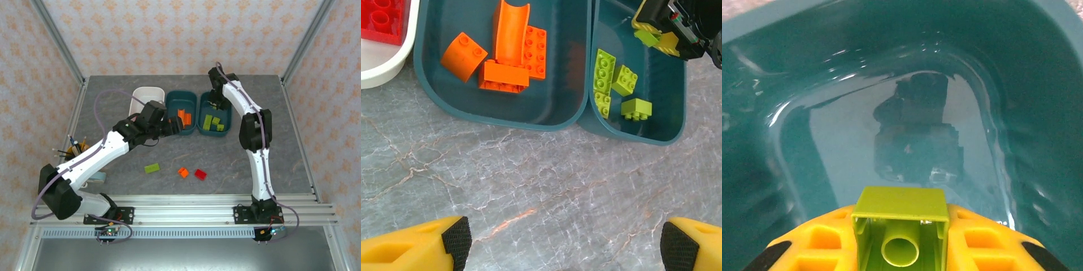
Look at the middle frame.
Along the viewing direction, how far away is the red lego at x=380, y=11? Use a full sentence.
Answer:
The red lego at x=380, y=11 lies at roughly 22.0 cm from the camera.
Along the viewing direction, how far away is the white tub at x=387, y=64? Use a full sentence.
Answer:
The white tub at x=387, y=64 lies at roughly 18.5 cm from the camera.
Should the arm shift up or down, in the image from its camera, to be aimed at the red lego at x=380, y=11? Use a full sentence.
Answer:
From the wrist cam's viewpoint, getting the tool on the red lego at x=380, y=11 means going up.
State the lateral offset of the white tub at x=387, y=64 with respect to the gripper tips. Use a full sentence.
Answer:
Measured left/right from the fingertips, the white tub at x=387, y=64 sits 13.4 cm to the left.
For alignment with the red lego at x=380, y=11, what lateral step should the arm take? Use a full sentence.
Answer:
The left/right displacement of the red lego at x=380, y=11 relative to the tool tip is 16.4 cm to the left.
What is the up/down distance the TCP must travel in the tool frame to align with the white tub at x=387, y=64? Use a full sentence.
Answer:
In the end effector frame, the vertical misalignment between the approach axis and the white tub at x=387, y=64 is 3.9 cm up.
